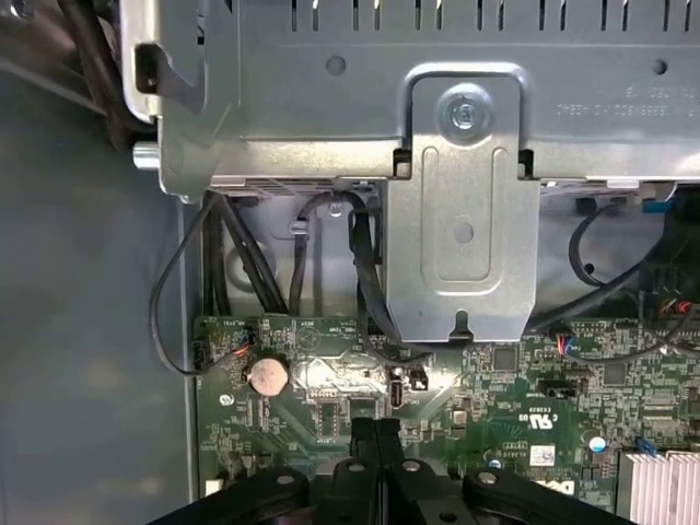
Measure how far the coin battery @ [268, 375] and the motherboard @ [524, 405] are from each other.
13.5 centimeters

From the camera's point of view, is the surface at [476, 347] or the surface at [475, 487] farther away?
The surface at [476, 347]

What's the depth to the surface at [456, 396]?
22.8 centimeters

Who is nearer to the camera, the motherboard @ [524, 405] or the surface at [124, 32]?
The surface at [124, 32]

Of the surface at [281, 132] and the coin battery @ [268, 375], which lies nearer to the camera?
The surface at [281, 132]

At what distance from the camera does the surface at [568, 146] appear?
13.7 centimeters

